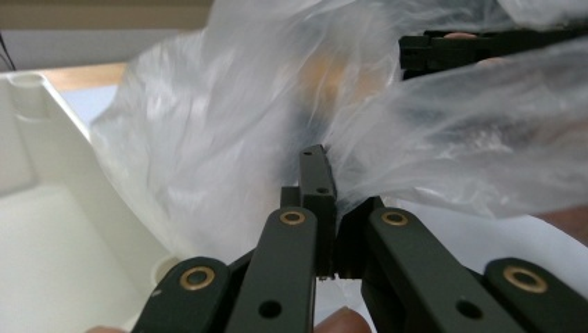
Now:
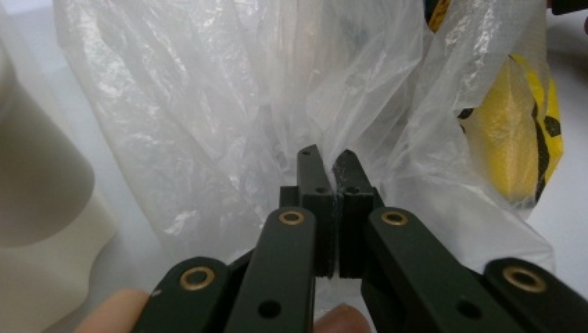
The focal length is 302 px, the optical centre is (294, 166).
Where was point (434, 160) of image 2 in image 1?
hidden
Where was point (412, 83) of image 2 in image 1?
hidden
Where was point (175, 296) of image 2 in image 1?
on the gripper
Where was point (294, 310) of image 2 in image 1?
on the gripper
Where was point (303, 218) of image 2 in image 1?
on the gripper
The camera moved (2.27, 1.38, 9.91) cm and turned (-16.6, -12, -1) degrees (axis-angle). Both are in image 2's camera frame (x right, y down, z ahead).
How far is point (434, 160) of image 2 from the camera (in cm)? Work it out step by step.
Same point in image 1: hidden, so can't triangulate
Depth ≈ 11.9 cm
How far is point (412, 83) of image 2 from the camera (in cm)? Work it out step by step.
Same point in image 1: hidden, so can't triangulate
Depth ≈ 14.0 cm
